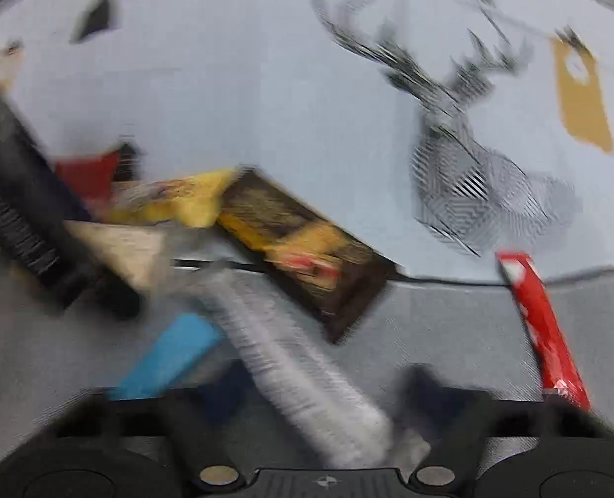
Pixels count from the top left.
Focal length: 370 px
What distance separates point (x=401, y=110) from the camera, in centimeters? 20.7 cm.
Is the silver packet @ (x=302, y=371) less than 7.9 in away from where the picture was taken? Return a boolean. True
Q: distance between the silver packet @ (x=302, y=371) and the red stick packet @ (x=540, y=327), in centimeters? 9.2 cm.
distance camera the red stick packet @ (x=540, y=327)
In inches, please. 4.6 in.
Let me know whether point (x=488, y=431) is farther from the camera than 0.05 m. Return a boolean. True
